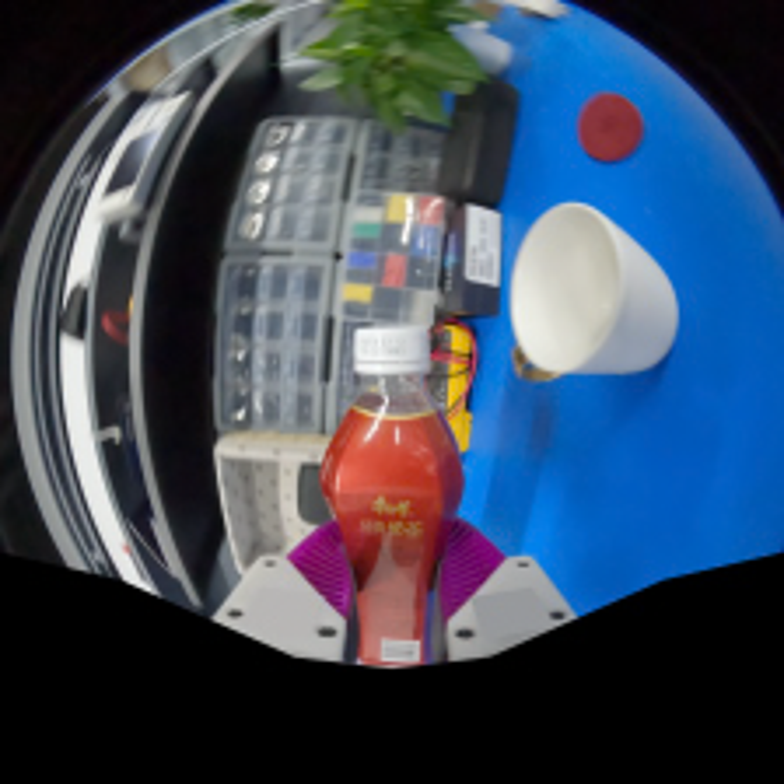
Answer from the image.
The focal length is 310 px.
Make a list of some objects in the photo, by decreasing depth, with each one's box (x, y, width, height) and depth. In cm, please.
1. white plastic basket: [214, 430, 115, 144]; 44.8 cm
2. clear plastic organizer box: [214, 256, 122, 178]; 42.9 cm
3. clear plastic organizer box: [354, 119, 90, 73]; 41.0 cm
4. clear plastic organizer box: [326, 192, 126, 242]; 39.2 cm
5. yellow multimeter: [430, 326, 42, 126]; 38.8 cm
6. clear plastic organizer box: [224, 116, 133, 136]; 38.6 cm
7. black box: [441, 203, 59, 112]; 33.2 cm
8. white cup: [511, 203, 168, 179]; 15.9 cm

